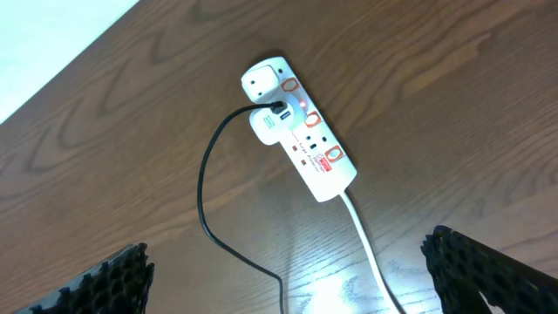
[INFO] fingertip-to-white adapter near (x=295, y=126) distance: 270 mm
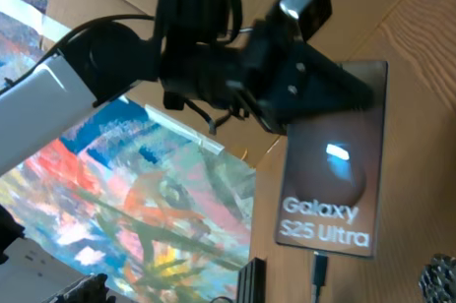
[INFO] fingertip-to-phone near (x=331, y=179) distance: 162 mm
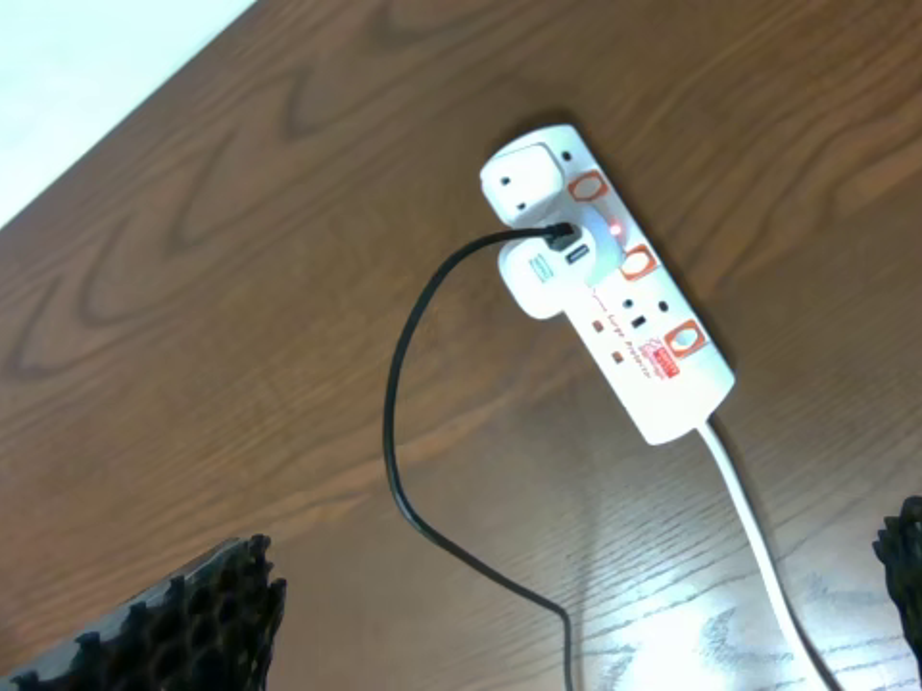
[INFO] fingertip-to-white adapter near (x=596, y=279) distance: 269 mm
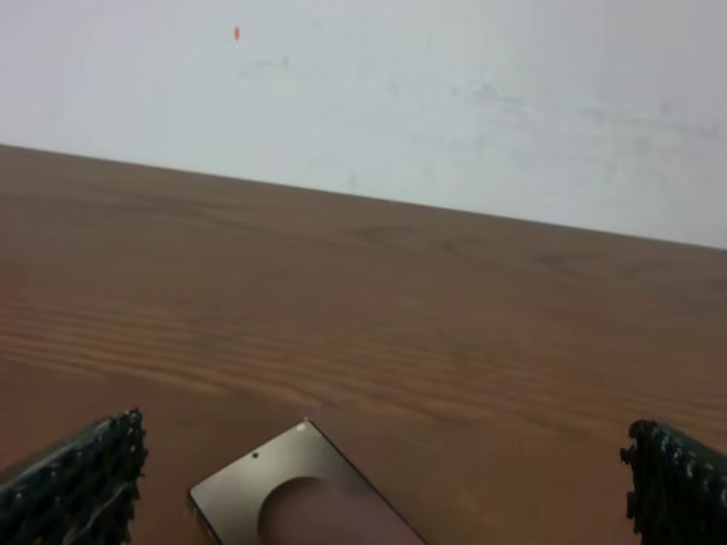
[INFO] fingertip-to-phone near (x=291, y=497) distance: 185 mm
